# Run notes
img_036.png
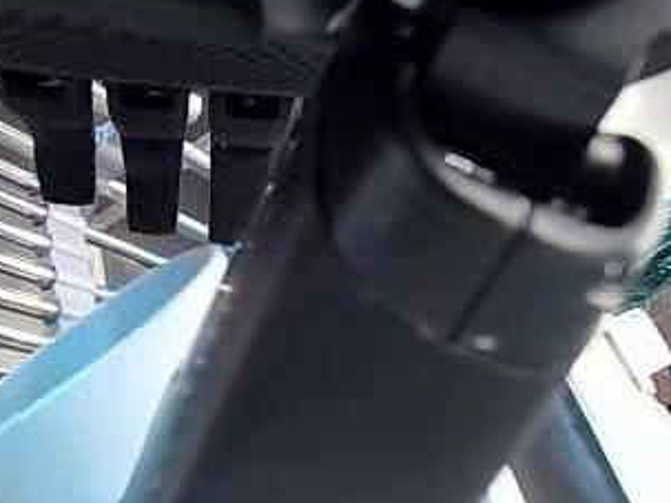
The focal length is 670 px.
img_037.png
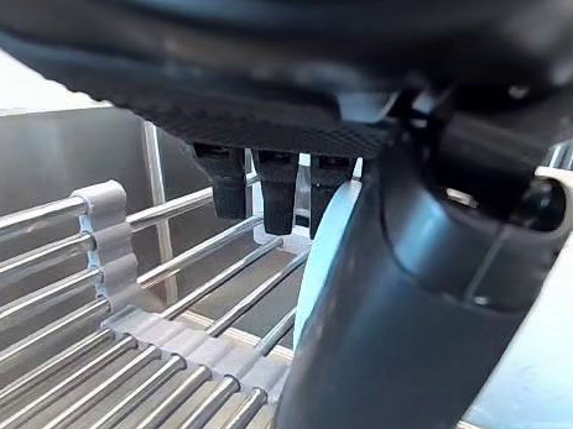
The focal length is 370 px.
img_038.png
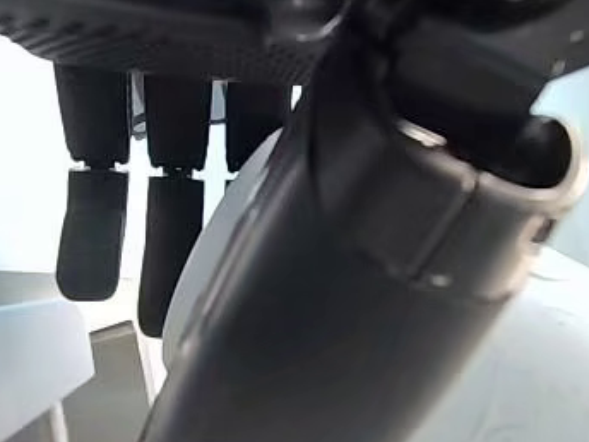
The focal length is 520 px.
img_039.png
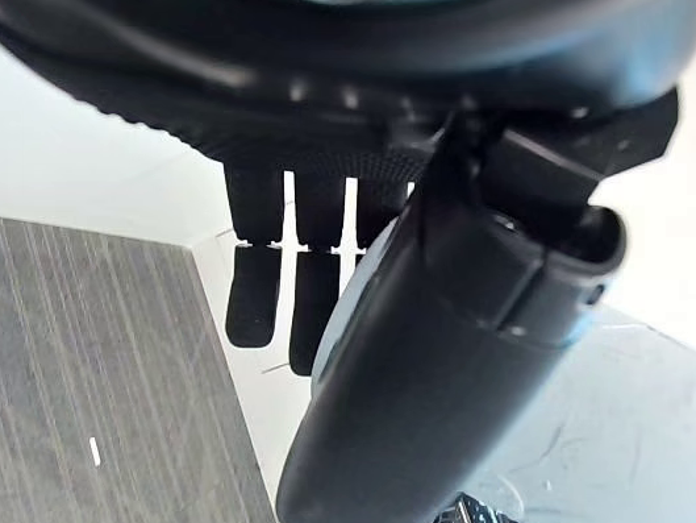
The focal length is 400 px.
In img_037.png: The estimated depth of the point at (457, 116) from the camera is 2.1 inches.
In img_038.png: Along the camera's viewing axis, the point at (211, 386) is 3.0 inches out.
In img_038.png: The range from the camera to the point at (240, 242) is 2.9 inches.
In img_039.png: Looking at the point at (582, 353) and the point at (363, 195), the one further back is the point at (363, 195).
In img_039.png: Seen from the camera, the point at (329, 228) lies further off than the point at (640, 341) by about 2.0 inches.
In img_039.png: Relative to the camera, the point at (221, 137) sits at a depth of 2.6 inches.
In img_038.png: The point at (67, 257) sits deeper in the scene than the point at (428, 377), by 2.2 inches.
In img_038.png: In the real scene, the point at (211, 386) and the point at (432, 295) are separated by 1.3 inches, point to point.
